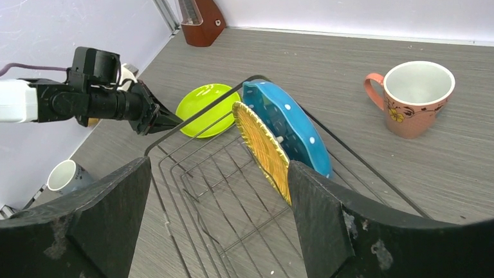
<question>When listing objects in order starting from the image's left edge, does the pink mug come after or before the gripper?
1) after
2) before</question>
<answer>1) after</answer>
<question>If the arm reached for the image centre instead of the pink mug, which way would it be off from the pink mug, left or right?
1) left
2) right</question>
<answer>1) left</answer>
